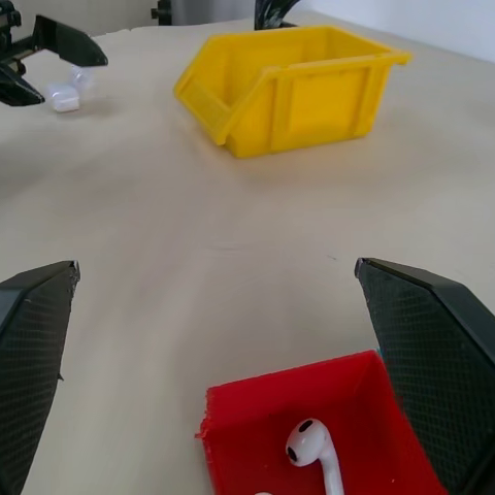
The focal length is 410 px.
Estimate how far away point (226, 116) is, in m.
0.337
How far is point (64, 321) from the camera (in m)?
0.091
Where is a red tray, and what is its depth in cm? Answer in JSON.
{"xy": [345, 392], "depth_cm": 17.9}
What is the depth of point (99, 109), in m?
0.458
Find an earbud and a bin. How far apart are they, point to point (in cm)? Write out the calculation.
Earbud: pixel (309, 443), depth ≈ 16.1 cm
Bin: pixel (274, 90), depth ≈ 32.6 cm
Offset in the image plane ≈ 20.5 cm
Depth offset = 32.6 - 16.1 = 16.5 cm
Distance = sqrt(offset in the image plane^2 + depth offset^2) = sqrt(20.5^2 + 16.5^2) = 26.3 cm
